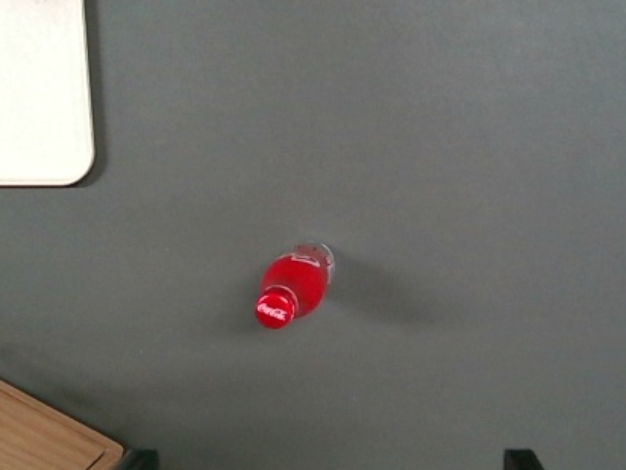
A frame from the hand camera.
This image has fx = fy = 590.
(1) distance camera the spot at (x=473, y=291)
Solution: 0.595 metres
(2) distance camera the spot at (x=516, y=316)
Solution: 0.593 metres
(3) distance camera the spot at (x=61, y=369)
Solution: 0.652 metres
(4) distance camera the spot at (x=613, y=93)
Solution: 0.558 metres
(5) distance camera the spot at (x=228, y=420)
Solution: 0.639 metres
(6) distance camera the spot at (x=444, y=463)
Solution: 0.620 metres
